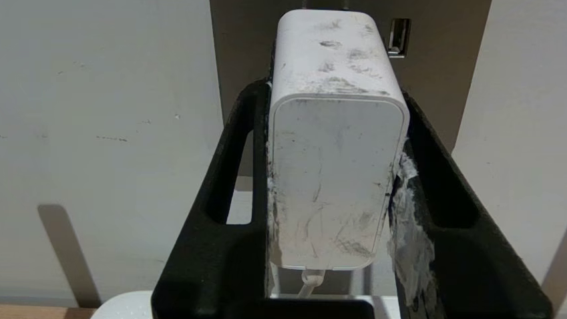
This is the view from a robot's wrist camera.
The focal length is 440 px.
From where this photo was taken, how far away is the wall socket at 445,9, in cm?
12.8 centimetres

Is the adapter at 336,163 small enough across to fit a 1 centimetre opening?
Nope

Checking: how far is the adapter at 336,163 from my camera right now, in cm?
9.8 centimetres

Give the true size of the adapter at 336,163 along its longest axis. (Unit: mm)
70 millimetres

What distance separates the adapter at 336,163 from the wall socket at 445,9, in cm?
6.3 centimetres

